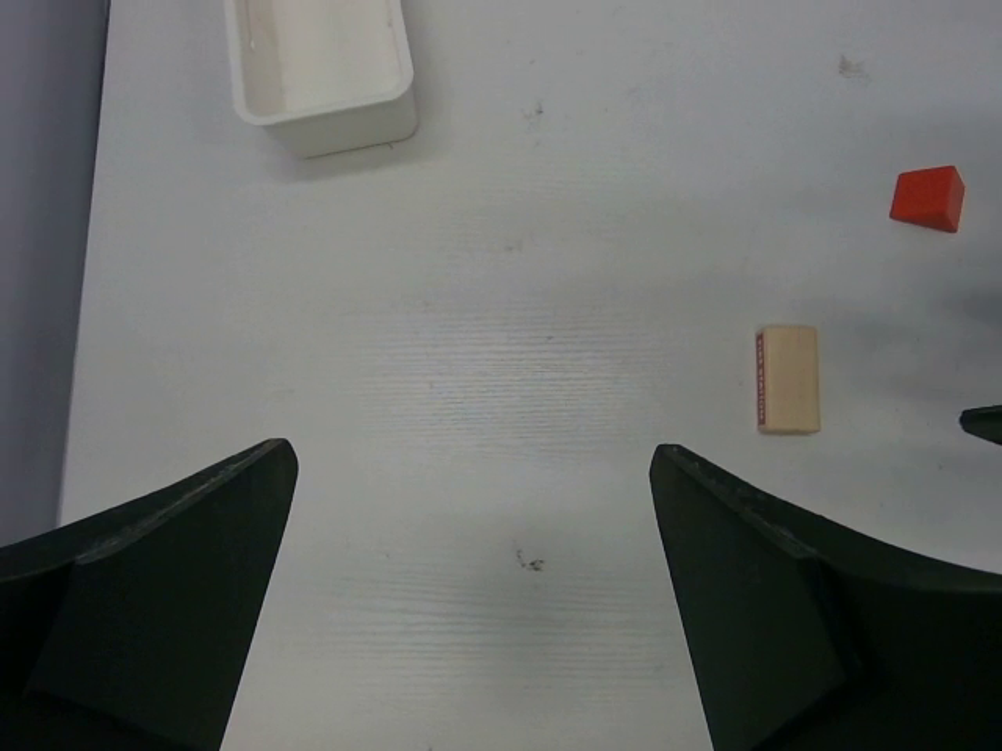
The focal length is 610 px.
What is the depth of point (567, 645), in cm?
33.8
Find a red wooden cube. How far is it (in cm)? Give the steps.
Location: (927, 196)
Endpoints: (923, 226), (934, 167)
Apparent size = √((934 − 923)² + (226 − 167)²) = 60 px
Actual size ≈ 3.3 cm
Depth = focal length × actual size / apparent size = 610 × 3.3 / 60 = 33.5 cm
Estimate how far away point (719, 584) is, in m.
0.108
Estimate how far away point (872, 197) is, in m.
0.360
